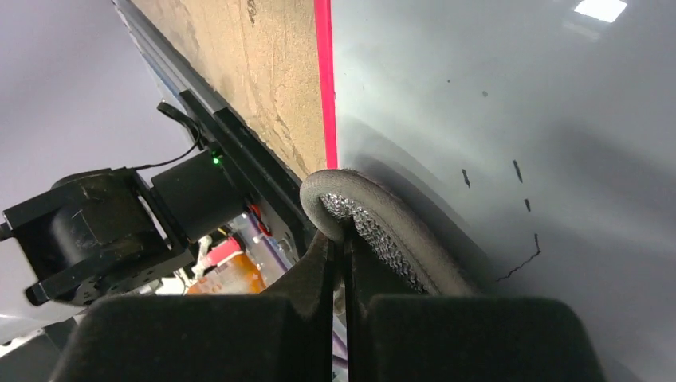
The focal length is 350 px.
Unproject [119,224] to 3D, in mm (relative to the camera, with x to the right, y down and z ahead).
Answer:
(-152, 19, 232)

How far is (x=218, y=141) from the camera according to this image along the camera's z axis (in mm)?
270

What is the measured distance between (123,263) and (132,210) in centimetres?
3.9

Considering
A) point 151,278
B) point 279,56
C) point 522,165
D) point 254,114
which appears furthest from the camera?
point 151,278

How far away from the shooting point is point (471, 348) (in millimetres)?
30

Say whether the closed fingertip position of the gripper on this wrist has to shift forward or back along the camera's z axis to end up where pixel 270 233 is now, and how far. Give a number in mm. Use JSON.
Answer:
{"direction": "forward", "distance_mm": 149}

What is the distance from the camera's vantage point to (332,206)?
0.118 meters

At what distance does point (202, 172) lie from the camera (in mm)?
273

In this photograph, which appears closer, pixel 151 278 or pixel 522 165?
pixel 522 165

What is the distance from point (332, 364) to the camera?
0.059m

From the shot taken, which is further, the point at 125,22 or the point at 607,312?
the point at 125,22

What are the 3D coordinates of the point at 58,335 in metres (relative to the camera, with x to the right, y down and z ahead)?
(-0.754, 0.368, 0.901)

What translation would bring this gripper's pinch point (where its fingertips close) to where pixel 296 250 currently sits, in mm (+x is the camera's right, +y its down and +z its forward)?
(-33, 13, 99)

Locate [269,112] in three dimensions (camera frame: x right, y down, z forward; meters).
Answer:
(-0.039, -0.043, 0.178)

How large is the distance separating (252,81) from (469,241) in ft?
0.443

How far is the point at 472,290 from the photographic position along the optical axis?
89 millimetres

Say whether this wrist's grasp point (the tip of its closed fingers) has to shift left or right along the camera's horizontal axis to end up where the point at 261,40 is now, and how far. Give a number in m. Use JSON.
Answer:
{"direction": "left", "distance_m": 0.031}

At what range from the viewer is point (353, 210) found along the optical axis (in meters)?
0.113

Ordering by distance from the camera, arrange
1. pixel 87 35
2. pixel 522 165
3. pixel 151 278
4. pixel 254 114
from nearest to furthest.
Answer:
1. pixel 522 165
2. pixel 254 114
3. pixel 151 278
4. pixel 87 35

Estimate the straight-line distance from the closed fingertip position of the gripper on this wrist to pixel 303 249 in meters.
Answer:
0.104

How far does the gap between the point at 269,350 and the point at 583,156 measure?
0.055 meters

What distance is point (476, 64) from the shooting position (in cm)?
6.1

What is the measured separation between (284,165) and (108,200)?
5.18 inches

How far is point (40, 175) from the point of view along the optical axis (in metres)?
0.480

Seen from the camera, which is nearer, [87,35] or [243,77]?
[243,77]
